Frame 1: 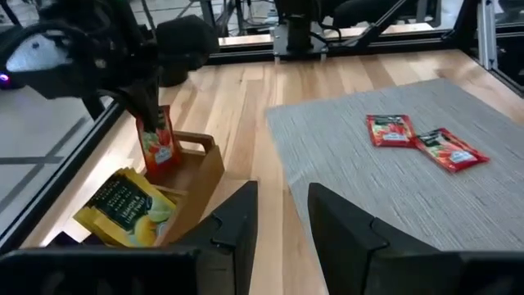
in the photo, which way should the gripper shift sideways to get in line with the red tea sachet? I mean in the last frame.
right
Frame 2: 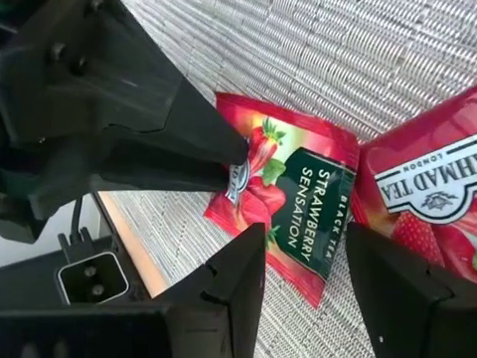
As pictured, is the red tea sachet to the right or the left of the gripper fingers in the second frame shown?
right
